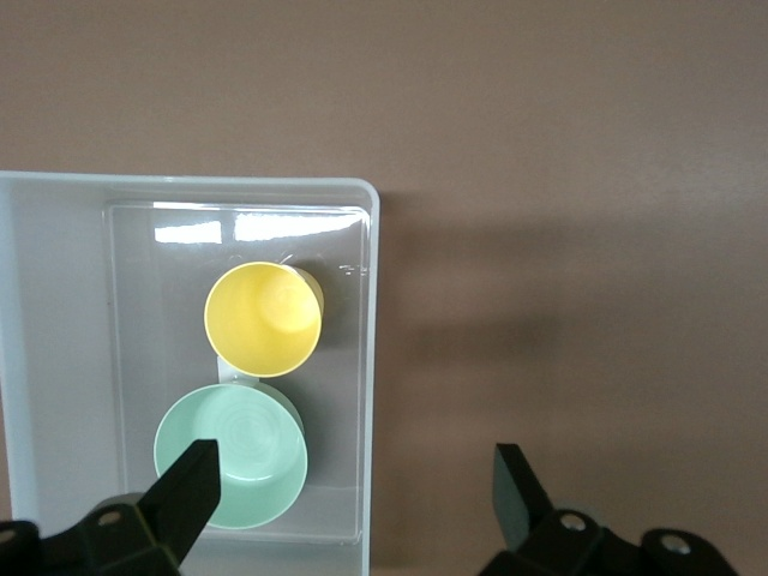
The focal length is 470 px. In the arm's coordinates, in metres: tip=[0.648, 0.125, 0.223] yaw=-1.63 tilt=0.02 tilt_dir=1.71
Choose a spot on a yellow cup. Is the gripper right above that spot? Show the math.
Yellow cup: at (265, 305)
Going straight down, the gripper lands at: (376, 371)
Offset right in the picture ≈ -0.092 m
Offset up in the picture ≈ 0.035 m
Picture right, in the arm's axes = (cos(yaw), sin(yaw)) = (cos(-1.63), sin(-1.63)) = (-0.059, -0.998)
Picture up, in the arm's axes = (-sin(yaw), cos(yaw)) = (0.998, -0.059)
Move = offset right × picture right + offset up × picture up = -0.092 × (-0.059, -0.998) + 0.035 × (0.998, -0.059) = (0.040, 0.090) m
Target = tip + move = (0.648, 0.125) + (0.040, 0.090) = (0.688, 0.215) m
Distance to move = √(0.040² + 0.090²) = 0.098 m
Lined up (within 0.02 m)? 0.098 ≥ 0.02, so no
